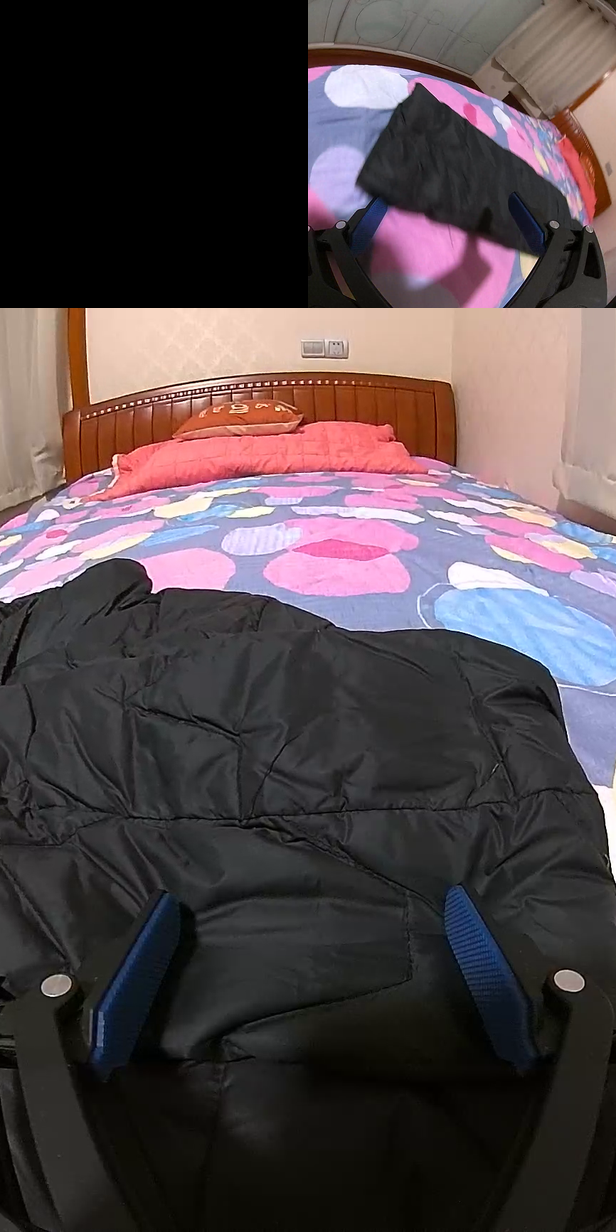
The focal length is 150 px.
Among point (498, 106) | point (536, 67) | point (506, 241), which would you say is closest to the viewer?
point (506, 241)

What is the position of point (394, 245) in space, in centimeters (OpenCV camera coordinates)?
(-4.4, 6.3, 7.6)

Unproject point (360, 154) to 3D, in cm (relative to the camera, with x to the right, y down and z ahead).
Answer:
(-7.7, 0.0, 9.2)

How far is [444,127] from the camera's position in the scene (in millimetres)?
153

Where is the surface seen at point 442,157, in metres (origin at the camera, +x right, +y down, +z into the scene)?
(-0.018, 0.004, 0.134)

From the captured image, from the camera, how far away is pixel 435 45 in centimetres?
139.4

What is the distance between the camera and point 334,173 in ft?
0.234

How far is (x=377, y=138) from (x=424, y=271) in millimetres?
112

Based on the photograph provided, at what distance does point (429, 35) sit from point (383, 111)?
5.676 ft

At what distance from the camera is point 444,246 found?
9.8 cm

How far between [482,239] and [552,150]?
81.8 cm

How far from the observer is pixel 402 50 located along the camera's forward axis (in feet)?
4.157

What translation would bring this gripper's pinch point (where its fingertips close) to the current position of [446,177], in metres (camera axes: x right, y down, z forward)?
(-0.002, -0.013, -0.006)

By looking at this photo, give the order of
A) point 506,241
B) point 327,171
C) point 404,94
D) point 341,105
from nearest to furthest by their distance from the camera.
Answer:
point 327,171, point 341,105, point 506,241, point 404,94

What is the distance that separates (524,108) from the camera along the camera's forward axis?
1508 mm

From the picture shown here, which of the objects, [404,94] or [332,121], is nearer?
[332,121]

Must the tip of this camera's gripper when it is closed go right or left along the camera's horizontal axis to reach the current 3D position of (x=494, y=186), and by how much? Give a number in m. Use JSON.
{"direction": "right", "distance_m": 0.049}

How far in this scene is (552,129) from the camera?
137.6 centimetres

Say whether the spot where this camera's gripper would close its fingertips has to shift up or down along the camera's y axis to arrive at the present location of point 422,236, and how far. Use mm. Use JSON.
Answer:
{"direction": "down", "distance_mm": 28}

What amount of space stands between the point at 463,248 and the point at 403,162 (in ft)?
0.288

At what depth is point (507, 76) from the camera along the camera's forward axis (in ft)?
6.044

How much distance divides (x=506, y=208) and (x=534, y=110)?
1916mm

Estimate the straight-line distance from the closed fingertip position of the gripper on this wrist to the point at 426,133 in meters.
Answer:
0.057

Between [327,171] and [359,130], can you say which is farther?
[359,130]

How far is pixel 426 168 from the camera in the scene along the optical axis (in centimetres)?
11.6

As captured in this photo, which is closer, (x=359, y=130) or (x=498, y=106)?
(x=359, y=130)

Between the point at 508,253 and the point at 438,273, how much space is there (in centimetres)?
8.6
